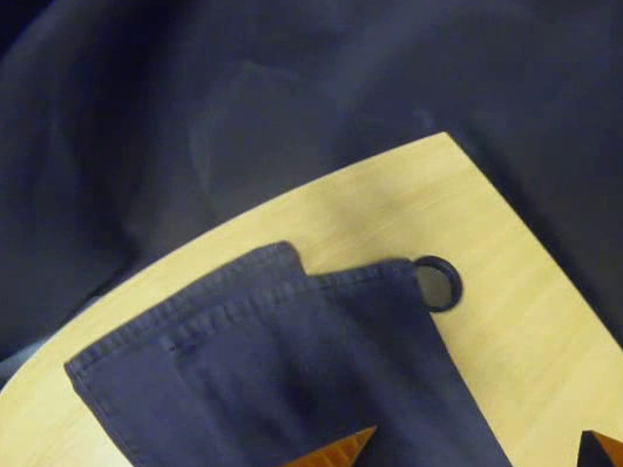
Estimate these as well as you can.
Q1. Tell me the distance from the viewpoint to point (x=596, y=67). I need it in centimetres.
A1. 23.1

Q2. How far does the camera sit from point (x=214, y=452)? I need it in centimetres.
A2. 22.7

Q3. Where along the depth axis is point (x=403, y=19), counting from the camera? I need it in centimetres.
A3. 39.6

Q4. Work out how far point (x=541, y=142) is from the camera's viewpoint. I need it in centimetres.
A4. 33.0

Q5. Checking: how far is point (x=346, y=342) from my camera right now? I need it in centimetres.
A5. 28.3

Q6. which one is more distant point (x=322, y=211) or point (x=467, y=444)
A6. point (x=322, y=211)

